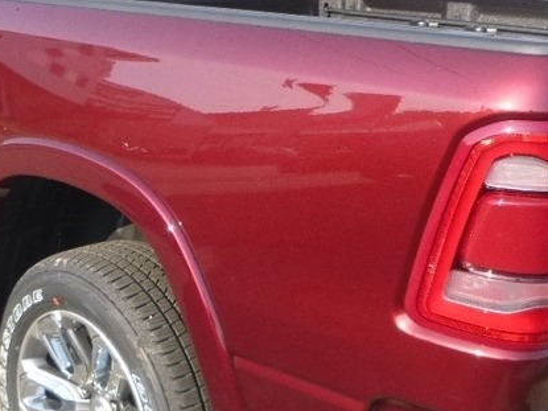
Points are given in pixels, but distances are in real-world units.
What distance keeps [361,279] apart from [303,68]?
1.37 ft

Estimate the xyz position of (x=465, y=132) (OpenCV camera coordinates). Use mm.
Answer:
(322, -123, 1809)

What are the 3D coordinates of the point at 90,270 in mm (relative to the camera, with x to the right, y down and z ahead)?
(-442, 155, 2559)

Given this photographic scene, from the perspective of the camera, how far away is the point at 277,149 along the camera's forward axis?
2050mm

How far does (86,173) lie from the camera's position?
2.48 m

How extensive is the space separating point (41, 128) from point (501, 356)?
1300mm

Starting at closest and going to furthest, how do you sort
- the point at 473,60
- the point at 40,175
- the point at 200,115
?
1. the point at 473,60
2. the point at 200,115
3. the point at 40,175

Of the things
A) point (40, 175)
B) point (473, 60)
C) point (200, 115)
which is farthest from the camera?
point (40, 175)

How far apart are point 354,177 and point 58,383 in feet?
3.95

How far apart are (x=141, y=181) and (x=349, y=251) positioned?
23.2 inches

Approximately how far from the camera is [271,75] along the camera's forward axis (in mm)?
2075

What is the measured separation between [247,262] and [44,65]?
813mm

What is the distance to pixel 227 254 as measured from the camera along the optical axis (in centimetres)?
217

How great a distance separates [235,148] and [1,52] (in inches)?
35.2

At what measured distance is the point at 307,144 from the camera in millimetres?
2003

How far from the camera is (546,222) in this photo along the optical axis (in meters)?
1.81

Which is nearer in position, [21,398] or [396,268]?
[396,268]

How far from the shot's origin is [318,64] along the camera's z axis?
2.01 m

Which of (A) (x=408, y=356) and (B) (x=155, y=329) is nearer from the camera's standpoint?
(A) (x=408, y=356)

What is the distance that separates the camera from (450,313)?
187 cm

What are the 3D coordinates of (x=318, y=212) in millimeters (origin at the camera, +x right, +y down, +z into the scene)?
(83, 12, 1996)

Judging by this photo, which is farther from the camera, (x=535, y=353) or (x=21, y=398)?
(x=21, y=398)

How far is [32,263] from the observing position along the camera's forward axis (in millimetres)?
3160
